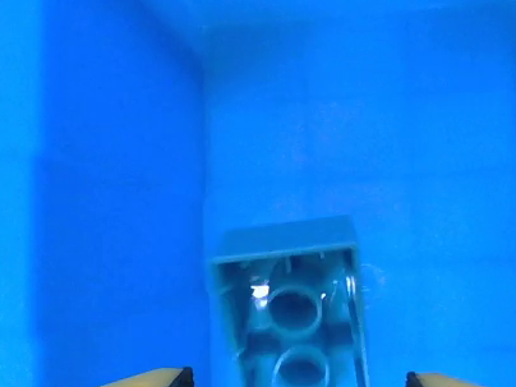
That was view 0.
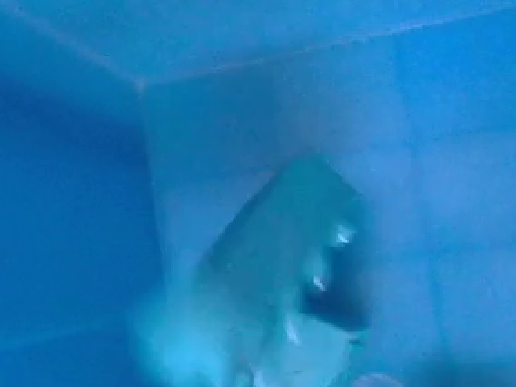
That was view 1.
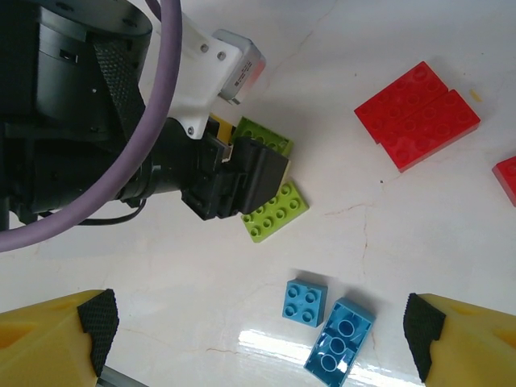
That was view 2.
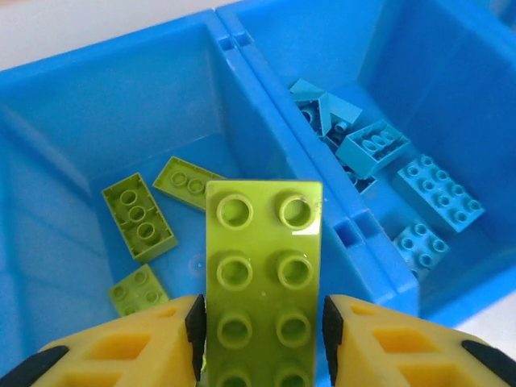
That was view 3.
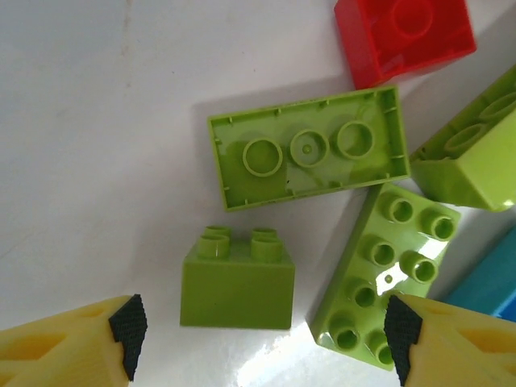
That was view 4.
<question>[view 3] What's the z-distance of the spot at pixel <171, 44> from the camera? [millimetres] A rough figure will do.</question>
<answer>Roughly 202 millimeters.</answer>
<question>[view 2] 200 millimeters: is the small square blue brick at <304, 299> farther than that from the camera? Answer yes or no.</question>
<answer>yes</answer>
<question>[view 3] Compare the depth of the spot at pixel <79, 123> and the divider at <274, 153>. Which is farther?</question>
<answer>That would be the spot at pixel <79, 123>.</answer>
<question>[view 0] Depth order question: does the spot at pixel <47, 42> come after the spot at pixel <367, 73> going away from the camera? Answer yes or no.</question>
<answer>no</answer>
